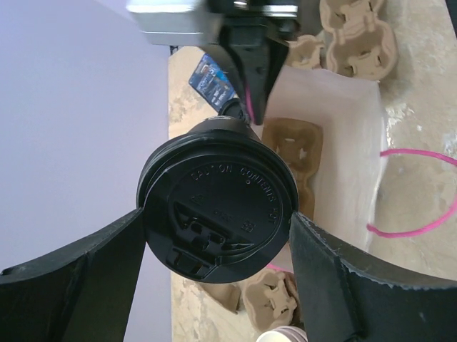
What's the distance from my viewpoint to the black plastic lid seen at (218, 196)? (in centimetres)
13.8

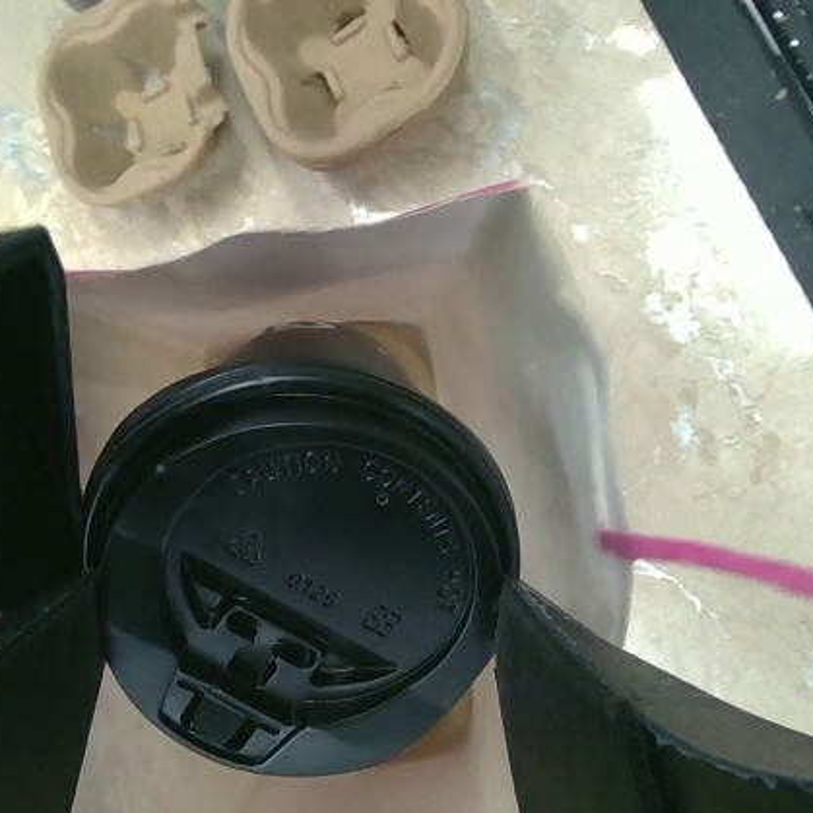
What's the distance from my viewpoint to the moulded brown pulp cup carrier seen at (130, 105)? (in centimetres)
44.8

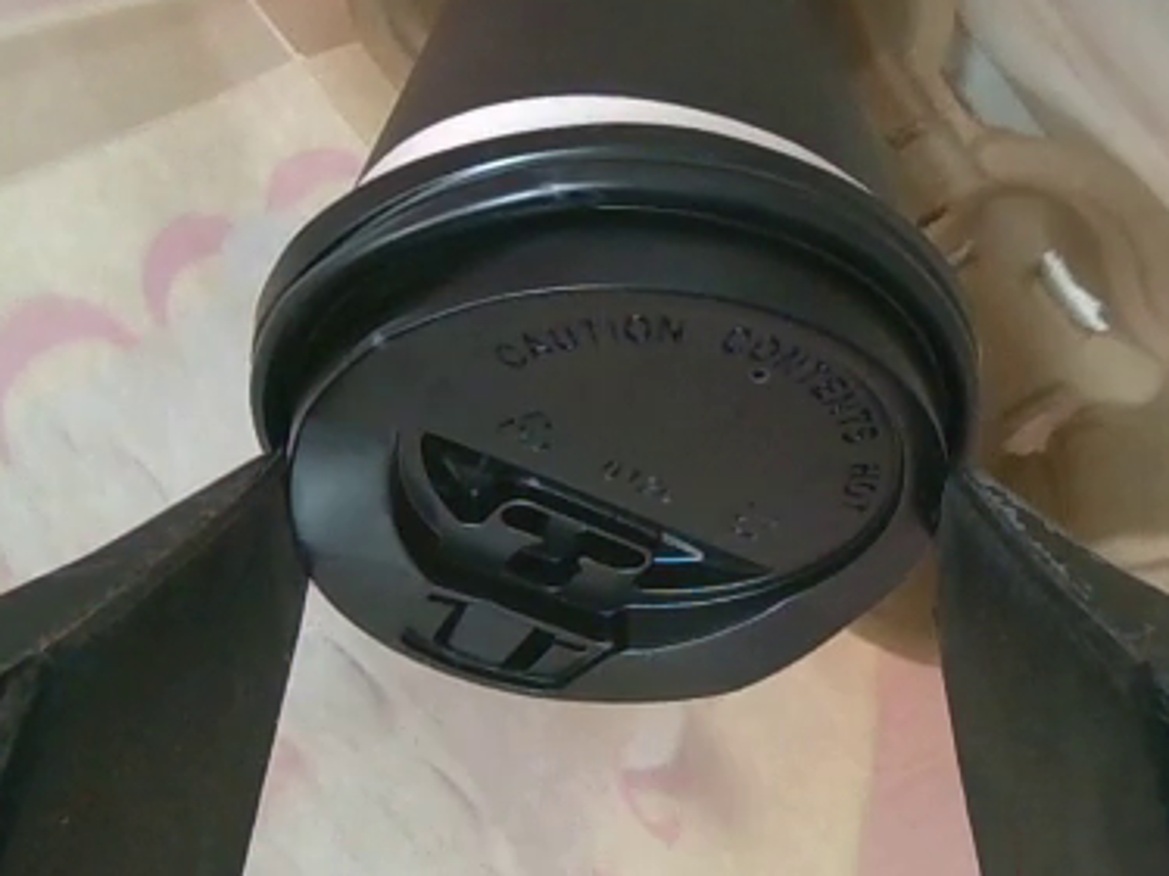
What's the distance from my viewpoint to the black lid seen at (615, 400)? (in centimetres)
12.5

